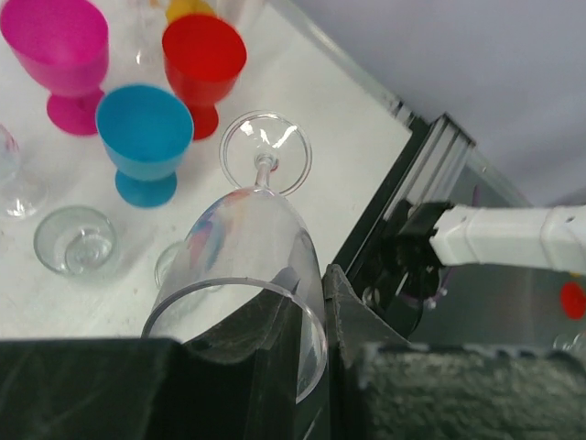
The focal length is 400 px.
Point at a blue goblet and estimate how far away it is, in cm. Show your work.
Pixel: (143, 116)
Edges: (109, 156), (193, 129)
Size in pixels = √((193 - 109)² + (156 - 129)²) = 88 px
True size ≈ 8.1 cm
Distance = focal length · true size / size in pixels = 400 · 8.1 / 88 = 36.8 cm
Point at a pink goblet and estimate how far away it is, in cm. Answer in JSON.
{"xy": [54, 29], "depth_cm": 37.5}
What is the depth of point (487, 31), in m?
0.591
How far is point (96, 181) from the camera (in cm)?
49.4
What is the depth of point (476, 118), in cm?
72.5
